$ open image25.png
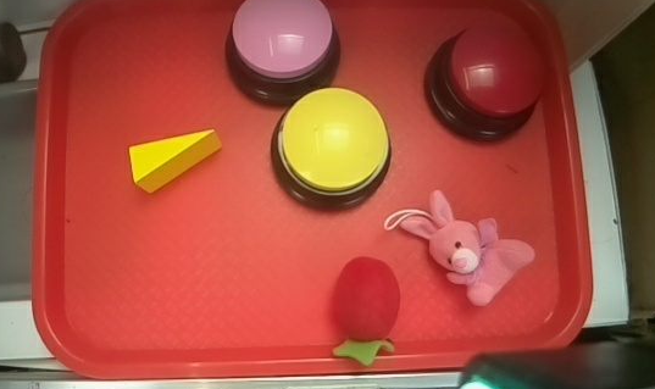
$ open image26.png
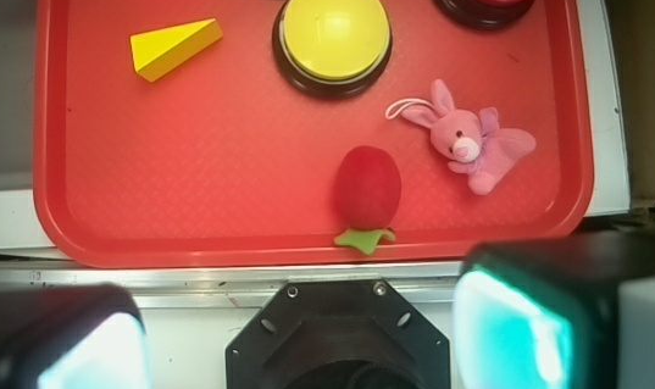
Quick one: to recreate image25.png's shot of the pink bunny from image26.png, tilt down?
no

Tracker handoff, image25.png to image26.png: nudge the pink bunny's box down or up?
up

